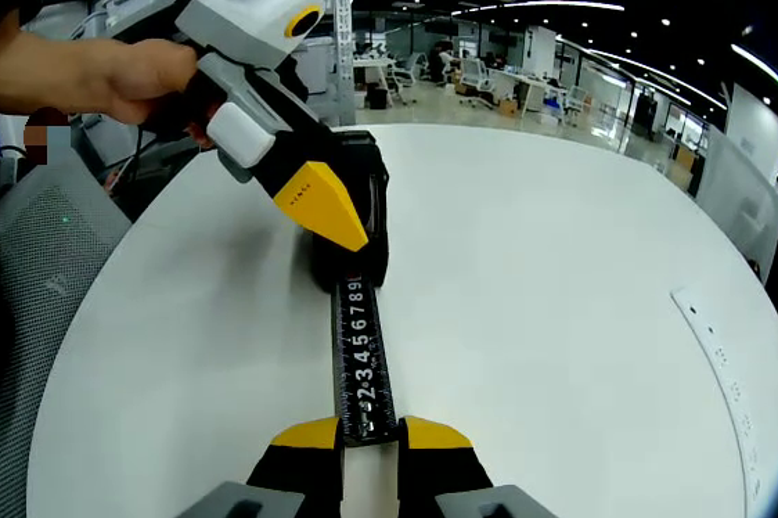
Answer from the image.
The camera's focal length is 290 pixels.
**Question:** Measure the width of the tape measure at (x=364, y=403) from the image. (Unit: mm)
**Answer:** 23 millimeters.

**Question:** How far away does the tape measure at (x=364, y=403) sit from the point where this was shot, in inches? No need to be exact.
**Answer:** 5 inches.

